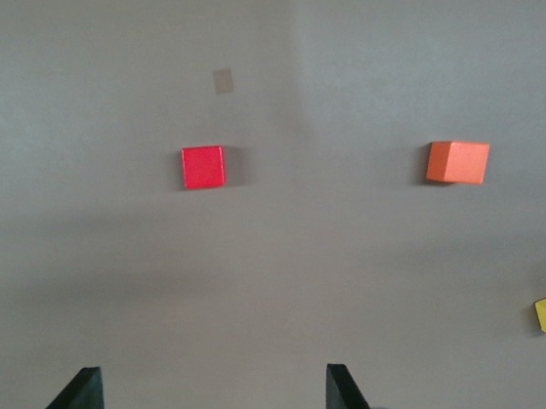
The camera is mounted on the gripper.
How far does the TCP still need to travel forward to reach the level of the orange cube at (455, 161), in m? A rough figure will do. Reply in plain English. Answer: The forward offset of the orange cube at (455, 161) from the gripper's fingertips along the gripper's pointing direction is 0.30 m.
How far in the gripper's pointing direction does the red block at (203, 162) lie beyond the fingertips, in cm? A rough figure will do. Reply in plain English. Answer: Counting only the direction the gripper points, the red block at (203, 162) is ahead of the jaw tips by 30 cm.
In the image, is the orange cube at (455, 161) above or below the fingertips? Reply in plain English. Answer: In the image, the orange cube at (455, 161) is above the fingertips.
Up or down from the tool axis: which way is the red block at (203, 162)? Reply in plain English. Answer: In gripper coordinates, pointing straight at the red block at (203, 162) requires the gripper to move up.
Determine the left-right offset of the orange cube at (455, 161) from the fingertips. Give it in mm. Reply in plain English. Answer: The left/right displacement of the orange cube at (455, 161) relative to the tool tip is 270 mm right.
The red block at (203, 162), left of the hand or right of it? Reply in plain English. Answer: Relative to the gripper, the red block at (203, 162) is on the left.
